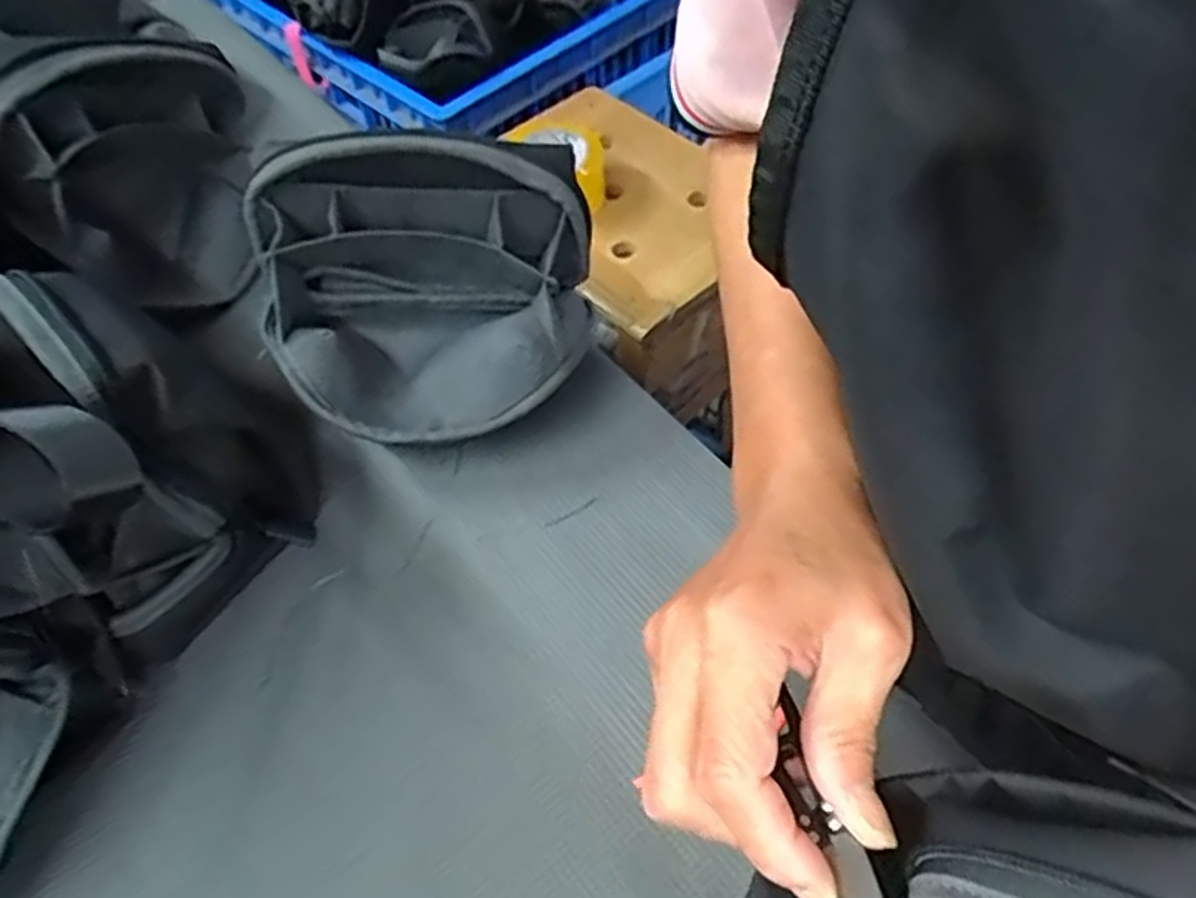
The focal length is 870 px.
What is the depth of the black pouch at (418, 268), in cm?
43.6
